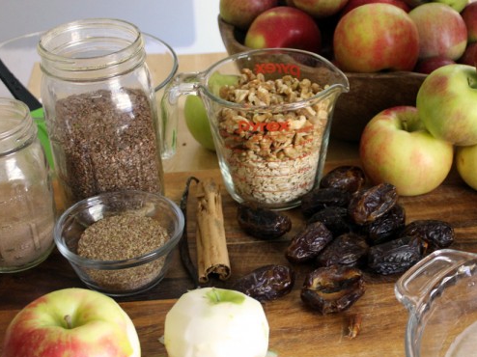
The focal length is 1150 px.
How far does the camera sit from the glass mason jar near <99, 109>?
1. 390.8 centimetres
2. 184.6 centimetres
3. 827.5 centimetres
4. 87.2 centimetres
4.
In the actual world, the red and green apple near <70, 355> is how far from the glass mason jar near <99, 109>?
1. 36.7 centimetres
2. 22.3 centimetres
2.
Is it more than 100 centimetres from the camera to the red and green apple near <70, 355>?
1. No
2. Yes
1.
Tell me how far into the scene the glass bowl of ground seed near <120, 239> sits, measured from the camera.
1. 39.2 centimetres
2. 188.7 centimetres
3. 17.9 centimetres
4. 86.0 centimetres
4.
